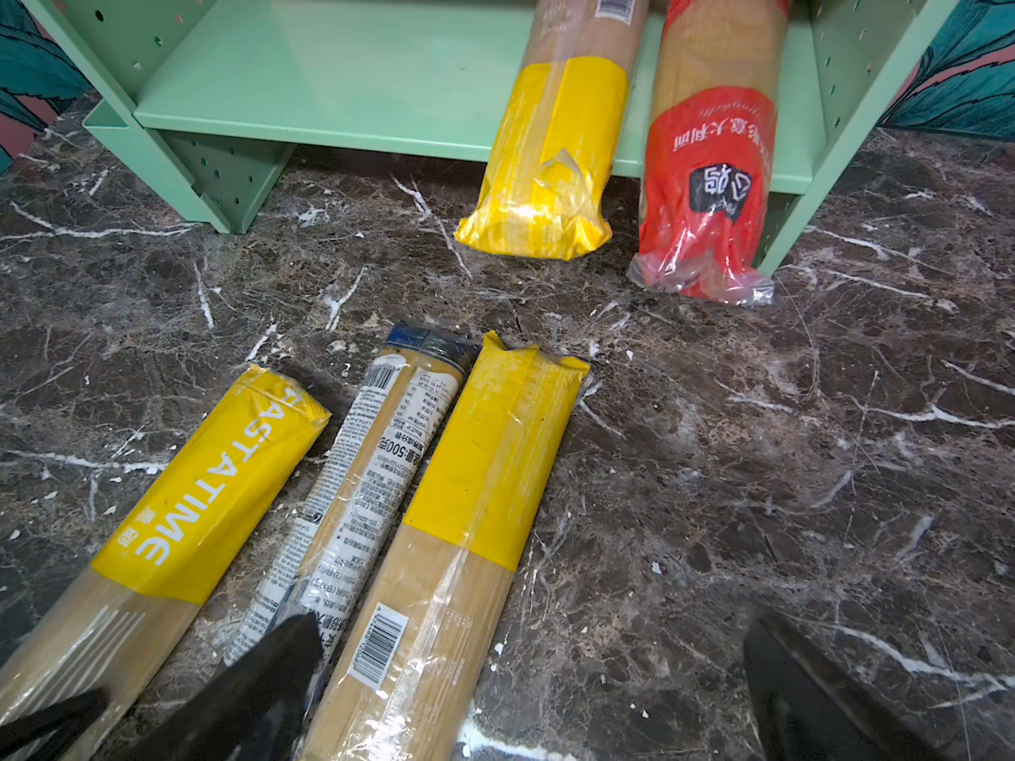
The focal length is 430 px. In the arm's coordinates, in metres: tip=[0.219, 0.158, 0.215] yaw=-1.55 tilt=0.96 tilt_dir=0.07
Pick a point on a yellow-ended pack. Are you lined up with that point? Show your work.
Yellow-ended pack: at (101, 640)
Going straight down, the gripper lands at: (550, 636)
Offset right in the picture ≈ -0.258 m
Offset up in the picture ≈ 0.000 m
Picture right, in the arm's axes = (cos(yaw), sin(yaw)) = (cos(-1.55), sin(-1.55)) = (0.021, -1.000)
Picture up, in the arm's axes = (-sin(yaw), cos(yaw)) = (1.000, 0.021)
Move = offset right × picture right + offset up × picture up = -0.258 × (0.021, -1.000) + 0.000 × (1.000, 0.021) = (-0.005, 0.258) m
New position = tip + move = (0.219, 0.158) + (-0.005, 0.258) = (0.214, 0.416) m
Distance to move = √((-0.005)² + 0.258²) = 0.258 m
Lined up (within 0.02 m)? 0.258 ≥ 0.02, so no
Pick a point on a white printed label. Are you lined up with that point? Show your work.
White printed label: at (389, 622)
Going straight down, the gripper lands at: (550, 636)
Offset right in the picture ≈ -0.098 m
Offset up in the picture ≈ 0.008 m
Picture right, in the arm's axes = (cos(yaw), sin(yaw)) = (cos(-1.55), sin(-1.55)) = (0.021, -1.000)
Picture up, in the arm's axes = (-sin(yaw), cos(yaw)) = (1.000, 0.021)
Move = offset right × picture right + offset up × picture up = -0.098 × (0.021, -1.000) + 0.008 × (1.000, 0.021) = (0.006, 0.098) m
New position = tip + move = (0.219, 0.158) + (0.006, 0.098) = (0.225, 0.256) m
Distance to move = √(0.006² + 0.098²) = 0.098 m
Lined up (within 0.02 m)? 0.098 ≥ 0.02, so no
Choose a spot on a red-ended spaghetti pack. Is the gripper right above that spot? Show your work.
Red-ended spaghetti pack: at (710, 149)
Going straight down, the gripper lands at: (550, 636)
Offset right in the picture ≈ 0.090 m
Offset up in the picture ≈ 0.196 m
Picture right, in the arm's axes = (cos(yaw), sin(yaw)) = (cos(-1.55), sin(-1.55)) = (0.021, -1.000)
Picture up, in the arm's axes = (-sin(yaw), cos(yaw)) = (1.000, 0.021)
Move = offset right × picture right + offset up × picture up = 0.090 × (0.021, -1.000) + 0.196 × (1.000, 0.021) = (0.198, -0.086) m
New position = tip + move = (0.219, 0.158) + (0.198, -0.086) = (0.417, 0.072) m
Distance to move = √(0.198² + (-0.086)²) = 0.216 m
Lined up (within 0.02 m)? 0.216 ≥ 0.02, so no
